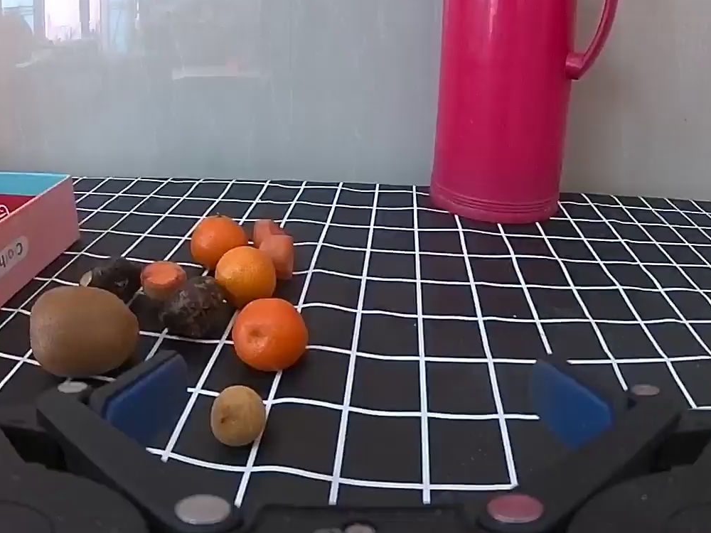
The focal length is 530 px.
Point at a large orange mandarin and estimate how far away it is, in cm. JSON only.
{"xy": [268, 331], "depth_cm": 26.8}
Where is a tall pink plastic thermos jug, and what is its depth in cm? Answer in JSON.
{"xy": [509, 58], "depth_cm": 44.2}
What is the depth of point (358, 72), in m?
0.569
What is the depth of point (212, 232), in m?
0.373
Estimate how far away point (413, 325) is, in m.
0.329
